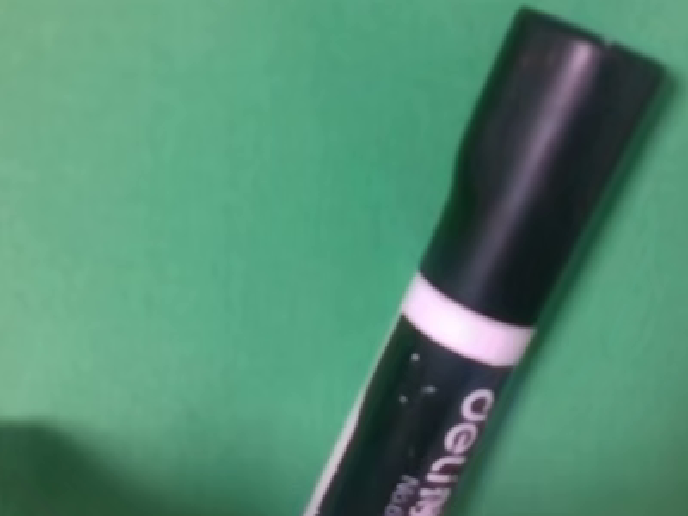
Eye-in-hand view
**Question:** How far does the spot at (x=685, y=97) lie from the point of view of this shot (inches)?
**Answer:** 5.1 inches

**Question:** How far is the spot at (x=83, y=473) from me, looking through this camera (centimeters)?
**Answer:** 14.2 centimeters

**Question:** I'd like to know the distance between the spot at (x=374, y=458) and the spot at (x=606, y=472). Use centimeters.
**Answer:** 3.9 centimeters

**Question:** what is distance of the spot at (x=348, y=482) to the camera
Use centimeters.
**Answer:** 12.5 centimeters

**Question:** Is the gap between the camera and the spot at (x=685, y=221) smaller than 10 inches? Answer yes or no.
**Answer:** Yes

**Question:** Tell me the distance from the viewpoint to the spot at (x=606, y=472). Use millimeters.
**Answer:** 144 millimeters

